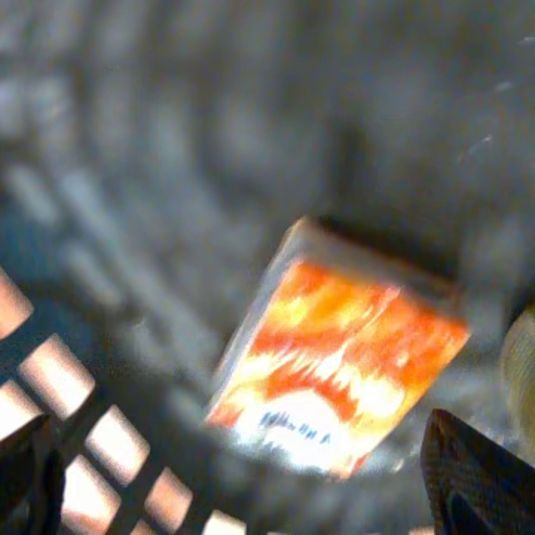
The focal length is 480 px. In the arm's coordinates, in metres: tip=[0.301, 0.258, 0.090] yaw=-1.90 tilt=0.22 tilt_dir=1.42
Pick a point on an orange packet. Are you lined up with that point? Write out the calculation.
Orange packet: at (348, 341)
Going straight down, the gripper lands at: (277, 317)
Gap right in the image ≈ 0.020 m
Gap up in the image ≈ -0.005 m
Image right, in the arm's axes = (cos(yaw), sin(yaw)) = (cos(-1.90), sin(-1.90)) = (-0.323, -0.946)
Image up, in the arm's axes = (-sin(yaw), cos(yaw)) = (0.946, -0.323)
Move = gap right · image right + gap up · image up = 0.020 · (-0.323, -0.946) + (-0.005) · (0.946, -0.323) = (-0.011, -0.017) m
Target = tip + move = (0.301, 0.258) + (-0.011, -0.017) = (0.290, 0.241) m
Distance to move = √((-0.011)² + (-0.017)²) = 0.02025 m
Lined up (within 0.02 m)? 0.02025 ≥ 0.02, so no
